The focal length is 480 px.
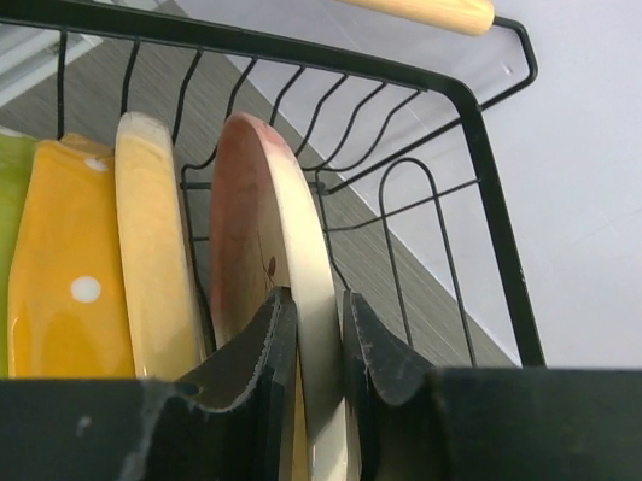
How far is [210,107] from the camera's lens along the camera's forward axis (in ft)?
1.17

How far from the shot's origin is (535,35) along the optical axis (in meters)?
0.25

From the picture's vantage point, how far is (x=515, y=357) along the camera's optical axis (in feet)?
1.54

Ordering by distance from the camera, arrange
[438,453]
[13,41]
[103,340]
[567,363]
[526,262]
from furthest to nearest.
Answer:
[567,363], [526,262], [13,41], [103,340], [438,453]

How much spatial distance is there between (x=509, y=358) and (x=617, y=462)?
48.3 cm

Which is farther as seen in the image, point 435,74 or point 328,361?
point 435,74

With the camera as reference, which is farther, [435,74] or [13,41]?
[13,41]

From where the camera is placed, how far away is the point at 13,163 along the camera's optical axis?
13.1 centimetres

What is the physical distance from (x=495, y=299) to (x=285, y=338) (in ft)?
1.18

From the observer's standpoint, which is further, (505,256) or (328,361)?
(505,256)

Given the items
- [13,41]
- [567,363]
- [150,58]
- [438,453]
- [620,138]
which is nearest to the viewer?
[438,453]

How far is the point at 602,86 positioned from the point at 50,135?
32.2 cm

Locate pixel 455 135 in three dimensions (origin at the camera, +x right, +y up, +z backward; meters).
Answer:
(0.091, 0.071, -0.318)

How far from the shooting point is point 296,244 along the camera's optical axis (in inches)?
5.19

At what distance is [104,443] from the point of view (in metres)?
0.03

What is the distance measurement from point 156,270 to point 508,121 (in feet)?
0.81

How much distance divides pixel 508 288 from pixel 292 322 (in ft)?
0.62

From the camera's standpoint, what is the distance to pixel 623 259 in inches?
12.54

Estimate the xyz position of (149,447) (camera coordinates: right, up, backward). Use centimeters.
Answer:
(-1.2, -1.4, -3.2)

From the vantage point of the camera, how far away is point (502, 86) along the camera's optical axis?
27.6cm

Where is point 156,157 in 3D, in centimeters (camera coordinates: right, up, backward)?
(-4.9, 2.5, -14.2)

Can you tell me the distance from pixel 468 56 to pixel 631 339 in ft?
0.86

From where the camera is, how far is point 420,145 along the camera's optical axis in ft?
1.10
